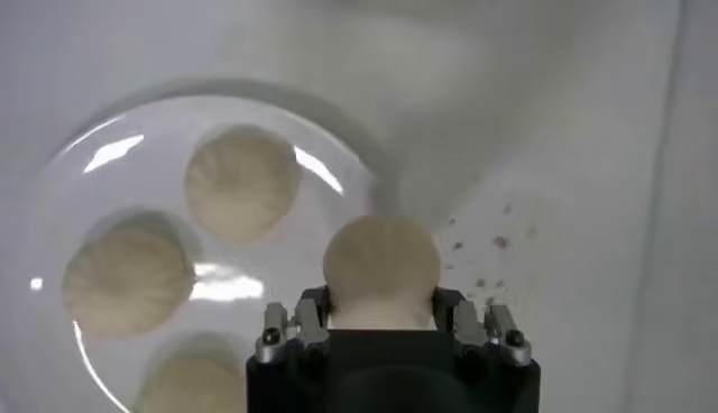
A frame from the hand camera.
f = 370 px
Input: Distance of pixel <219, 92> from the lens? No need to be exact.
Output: 330 millimetres
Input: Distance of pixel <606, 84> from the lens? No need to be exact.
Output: 385 millimetres
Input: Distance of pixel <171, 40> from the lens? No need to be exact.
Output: 324 millimetres
